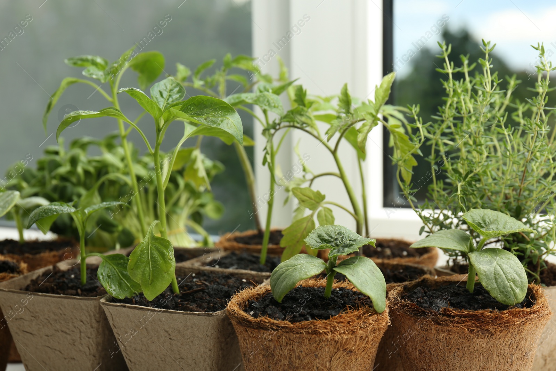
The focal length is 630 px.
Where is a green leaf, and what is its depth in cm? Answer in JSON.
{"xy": [152, 264], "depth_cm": 33.8}
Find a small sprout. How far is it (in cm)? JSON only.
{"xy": [346, 267], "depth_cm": 31.2}
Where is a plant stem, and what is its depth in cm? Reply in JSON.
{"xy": [161, 196], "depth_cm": 35.1}
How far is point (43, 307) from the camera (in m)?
0.377
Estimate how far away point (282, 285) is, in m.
0.308
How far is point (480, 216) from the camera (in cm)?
33.3
